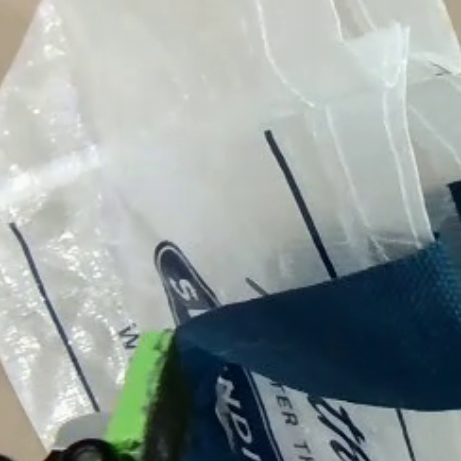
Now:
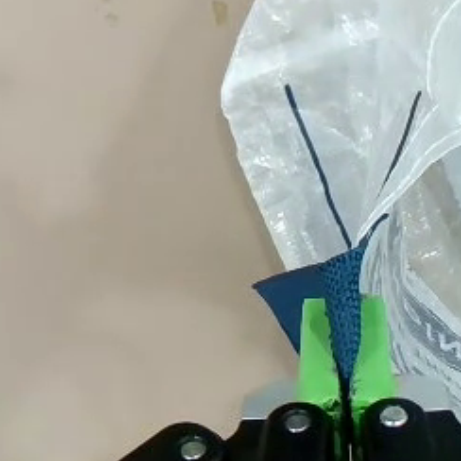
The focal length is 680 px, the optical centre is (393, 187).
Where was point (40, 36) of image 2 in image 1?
out of view
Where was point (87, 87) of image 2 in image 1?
out of view
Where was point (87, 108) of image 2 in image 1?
out of view
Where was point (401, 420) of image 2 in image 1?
on the gripper
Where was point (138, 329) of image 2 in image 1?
out of view
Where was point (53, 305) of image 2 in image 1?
out of view
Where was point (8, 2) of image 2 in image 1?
out of view
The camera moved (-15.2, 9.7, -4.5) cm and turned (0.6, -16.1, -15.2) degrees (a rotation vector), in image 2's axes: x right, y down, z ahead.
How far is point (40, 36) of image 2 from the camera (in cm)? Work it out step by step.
Match in image 1: out of view, so can't triangulate
Estimated depth ≈ 30.5 cm
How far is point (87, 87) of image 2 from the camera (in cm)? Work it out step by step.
Match in image 1: out of view, so can't triangulate
Estimated depth ≈ 31.6 cm
